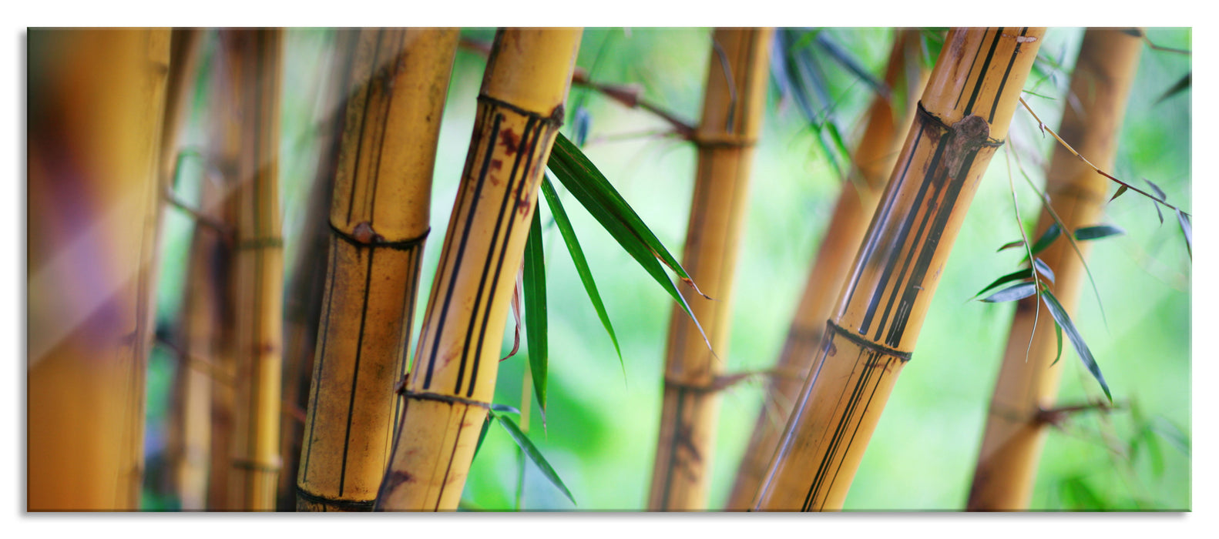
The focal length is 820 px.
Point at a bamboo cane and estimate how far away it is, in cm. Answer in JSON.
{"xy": [479, 269], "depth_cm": 50.7}
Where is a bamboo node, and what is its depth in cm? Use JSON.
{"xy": [377, 239], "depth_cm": 52.1}
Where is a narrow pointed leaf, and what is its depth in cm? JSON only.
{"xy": [618, 219], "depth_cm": 57.1}
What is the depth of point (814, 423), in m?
0.592
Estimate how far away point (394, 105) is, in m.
0.507
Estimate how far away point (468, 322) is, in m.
0.508
